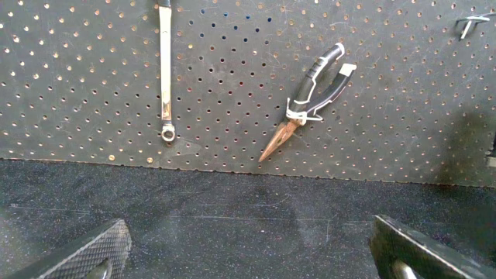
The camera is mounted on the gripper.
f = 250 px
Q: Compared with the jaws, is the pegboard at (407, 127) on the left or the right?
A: right
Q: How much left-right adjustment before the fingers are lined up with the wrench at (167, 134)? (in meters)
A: left: 0.111 m
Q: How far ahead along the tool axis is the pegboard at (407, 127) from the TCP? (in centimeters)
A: 26.8 cm
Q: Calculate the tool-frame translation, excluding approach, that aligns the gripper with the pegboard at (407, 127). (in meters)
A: right: 0.231 m / down: 0.069 m
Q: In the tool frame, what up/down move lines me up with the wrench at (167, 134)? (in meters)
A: down: 0.072 m
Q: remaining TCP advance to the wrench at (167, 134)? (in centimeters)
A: 24.1 cm
